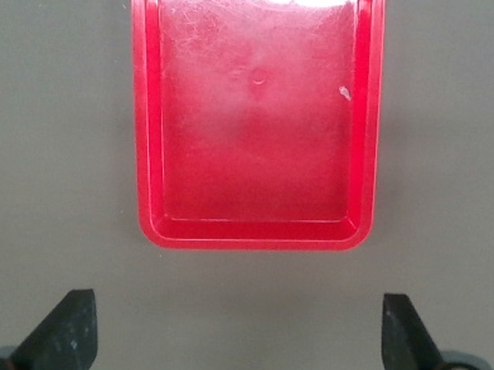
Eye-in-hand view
whats the distance to the tray seen at (257,38) from the gripper fingers
1: 409 mm
2: 797 mm
=> 1: 409 mm
